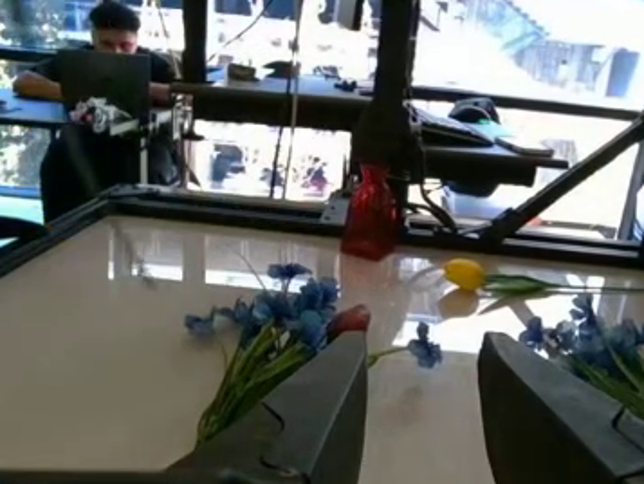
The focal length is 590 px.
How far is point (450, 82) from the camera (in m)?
3.46
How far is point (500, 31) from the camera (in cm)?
334.6
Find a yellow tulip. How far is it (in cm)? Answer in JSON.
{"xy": [462, 271], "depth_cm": 63.6}
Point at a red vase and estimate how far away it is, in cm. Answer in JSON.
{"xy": [370, 228], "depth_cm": 70.0}
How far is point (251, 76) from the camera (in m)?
1.24
